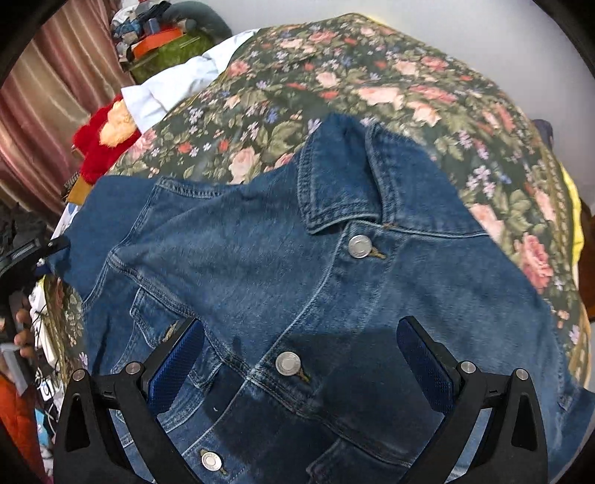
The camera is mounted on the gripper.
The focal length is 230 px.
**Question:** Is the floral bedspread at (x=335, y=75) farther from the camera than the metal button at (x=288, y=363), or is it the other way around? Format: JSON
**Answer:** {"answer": "floral bedspread"}

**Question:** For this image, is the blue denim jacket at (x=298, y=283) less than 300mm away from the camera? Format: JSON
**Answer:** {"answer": true}

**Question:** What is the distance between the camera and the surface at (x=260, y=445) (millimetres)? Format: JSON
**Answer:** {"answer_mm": 112}

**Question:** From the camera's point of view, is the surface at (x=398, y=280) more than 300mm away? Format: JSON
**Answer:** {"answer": false}

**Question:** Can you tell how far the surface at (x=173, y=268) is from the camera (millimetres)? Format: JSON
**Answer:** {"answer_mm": 199}

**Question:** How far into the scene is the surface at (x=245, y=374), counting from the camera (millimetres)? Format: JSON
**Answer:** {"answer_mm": 141}

